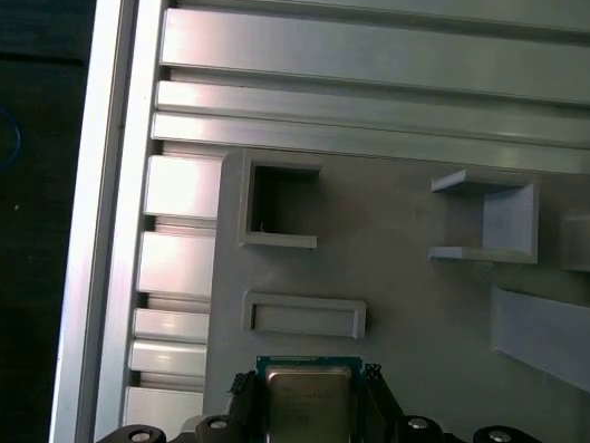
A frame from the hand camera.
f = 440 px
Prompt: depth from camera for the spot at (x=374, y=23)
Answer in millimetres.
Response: about 238 millimetres

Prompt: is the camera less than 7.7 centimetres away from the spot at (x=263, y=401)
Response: no

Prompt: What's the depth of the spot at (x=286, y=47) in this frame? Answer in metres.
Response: about 0.233 metres

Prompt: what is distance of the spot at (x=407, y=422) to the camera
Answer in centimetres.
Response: about 11.2 centimetres

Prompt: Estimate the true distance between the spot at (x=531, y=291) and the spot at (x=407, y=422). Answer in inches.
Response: about 5.8 inches

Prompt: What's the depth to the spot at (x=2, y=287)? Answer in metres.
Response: about 1.037 metres

